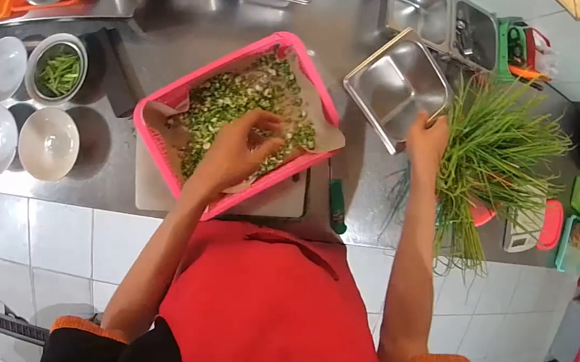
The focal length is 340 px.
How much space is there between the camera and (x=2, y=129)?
52.9 cm

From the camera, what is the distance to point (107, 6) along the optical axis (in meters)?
0.56

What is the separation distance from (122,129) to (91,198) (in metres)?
0.17

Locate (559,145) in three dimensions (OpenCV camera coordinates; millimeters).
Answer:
(576, -94, 537)

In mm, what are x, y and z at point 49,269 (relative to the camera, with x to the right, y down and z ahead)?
(-1290, 452, 1417)

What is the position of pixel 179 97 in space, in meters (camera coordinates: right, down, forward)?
(-0.204, -0.161, 0.596)

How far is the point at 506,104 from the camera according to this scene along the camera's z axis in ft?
1.94

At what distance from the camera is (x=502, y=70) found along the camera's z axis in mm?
661

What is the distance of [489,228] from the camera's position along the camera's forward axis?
88.2 centimetres

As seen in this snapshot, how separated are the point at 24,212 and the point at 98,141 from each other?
4.227 feet

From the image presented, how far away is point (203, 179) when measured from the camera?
0.42m

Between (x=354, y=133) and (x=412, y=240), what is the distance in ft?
1.03

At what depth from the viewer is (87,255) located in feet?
4.76

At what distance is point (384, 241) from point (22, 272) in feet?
6.08

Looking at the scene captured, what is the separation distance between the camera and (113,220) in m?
1.43

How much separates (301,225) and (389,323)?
0.31m

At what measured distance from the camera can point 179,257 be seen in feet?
1.33

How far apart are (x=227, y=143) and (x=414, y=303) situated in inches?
13.92
